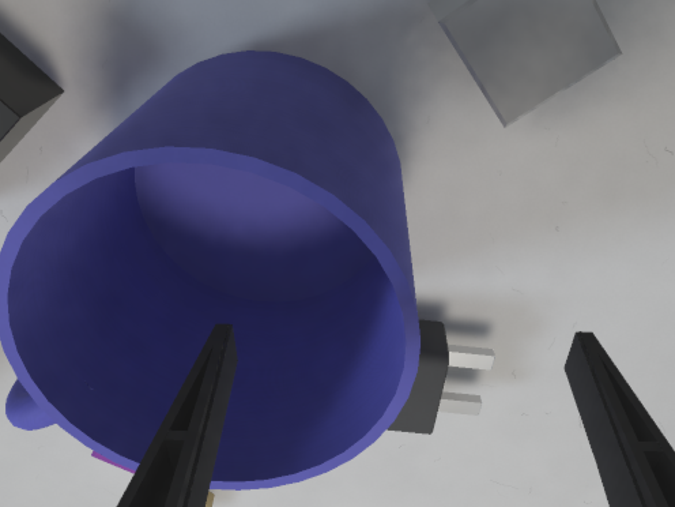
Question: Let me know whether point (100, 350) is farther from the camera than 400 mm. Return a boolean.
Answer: False

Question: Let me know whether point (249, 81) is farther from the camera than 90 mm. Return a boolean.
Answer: True

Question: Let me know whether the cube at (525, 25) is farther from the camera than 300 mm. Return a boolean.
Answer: False

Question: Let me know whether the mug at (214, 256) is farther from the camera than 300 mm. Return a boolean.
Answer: False

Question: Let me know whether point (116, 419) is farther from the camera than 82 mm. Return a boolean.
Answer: True

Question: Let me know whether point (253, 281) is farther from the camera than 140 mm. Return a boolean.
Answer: True

